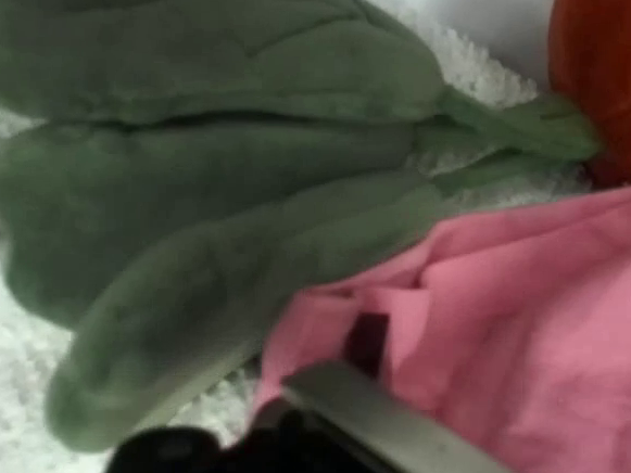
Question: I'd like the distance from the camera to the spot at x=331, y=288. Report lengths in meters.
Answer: 0.149 m

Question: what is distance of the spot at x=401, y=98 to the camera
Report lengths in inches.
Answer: 5.9 in

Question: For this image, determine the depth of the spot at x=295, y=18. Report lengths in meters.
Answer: 0.149 m

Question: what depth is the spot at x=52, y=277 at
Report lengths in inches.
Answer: 6.1 in

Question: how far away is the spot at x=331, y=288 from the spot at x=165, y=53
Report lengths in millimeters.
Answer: 50 mm

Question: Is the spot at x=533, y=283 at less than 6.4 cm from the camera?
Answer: no

